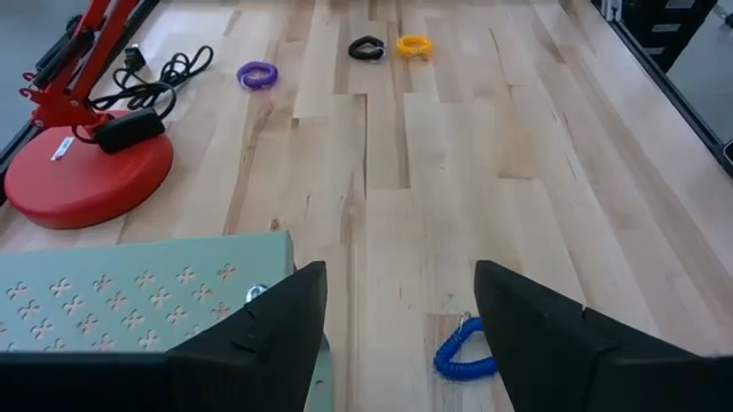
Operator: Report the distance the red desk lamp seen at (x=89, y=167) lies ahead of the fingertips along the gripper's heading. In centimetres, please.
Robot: 25.1 centimetres
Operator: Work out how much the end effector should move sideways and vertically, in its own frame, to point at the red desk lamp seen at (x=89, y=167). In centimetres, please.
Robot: 28.3 centimetres to the left, 2.8 centimetres down
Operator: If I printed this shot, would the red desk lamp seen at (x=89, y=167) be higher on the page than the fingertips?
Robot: yes
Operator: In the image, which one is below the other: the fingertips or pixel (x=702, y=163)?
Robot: the fingertips
